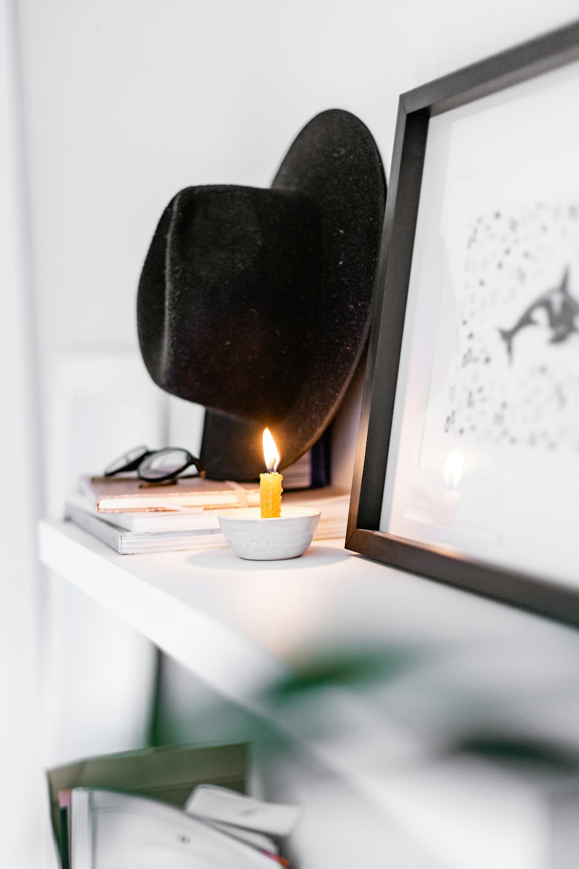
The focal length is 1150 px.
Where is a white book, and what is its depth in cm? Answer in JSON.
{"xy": [144, 538], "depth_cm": 93.5}
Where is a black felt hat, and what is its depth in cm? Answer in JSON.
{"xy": [267, 295], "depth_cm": 100.8}
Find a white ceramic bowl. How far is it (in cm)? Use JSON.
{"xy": [268, 532], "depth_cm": 88.4}
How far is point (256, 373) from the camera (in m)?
1.030
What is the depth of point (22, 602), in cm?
148.1
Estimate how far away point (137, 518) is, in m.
0.931
